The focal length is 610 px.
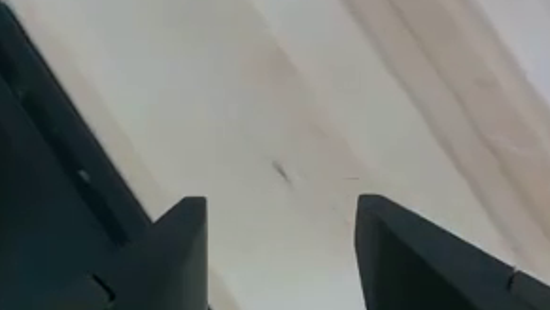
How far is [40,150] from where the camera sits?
0.157 meters

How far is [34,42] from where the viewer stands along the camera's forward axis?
158 mm

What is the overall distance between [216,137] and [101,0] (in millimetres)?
46

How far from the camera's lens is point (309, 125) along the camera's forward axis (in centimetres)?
15.5

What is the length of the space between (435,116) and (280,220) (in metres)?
0.046

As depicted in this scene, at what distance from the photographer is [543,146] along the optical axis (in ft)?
0.496

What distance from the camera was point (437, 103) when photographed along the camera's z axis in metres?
0.152

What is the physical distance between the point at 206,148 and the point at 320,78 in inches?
1.33

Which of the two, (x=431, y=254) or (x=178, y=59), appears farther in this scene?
(x=178, y=59)

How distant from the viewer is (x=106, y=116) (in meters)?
0.159

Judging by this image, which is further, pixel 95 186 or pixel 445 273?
pixel 95 186

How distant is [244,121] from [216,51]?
1.9 centimetres

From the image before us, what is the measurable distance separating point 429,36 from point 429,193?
3.8 centimetres

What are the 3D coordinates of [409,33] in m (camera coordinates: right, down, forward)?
(0.032, -0.030, 0.151)

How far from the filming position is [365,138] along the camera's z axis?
0.154m

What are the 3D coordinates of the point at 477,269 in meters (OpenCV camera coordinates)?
(0.025, 0.014, 0.080)

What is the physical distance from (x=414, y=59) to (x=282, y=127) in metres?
0.036

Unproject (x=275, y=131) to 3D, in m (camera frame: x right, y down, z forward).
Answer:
(0.000, -0.006, 0.156)

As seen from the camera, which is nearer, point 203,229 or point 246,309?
point 203,229

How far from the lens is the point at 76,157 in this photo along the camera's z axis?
15.7 centimetres

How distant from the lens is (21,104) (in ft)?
0.508
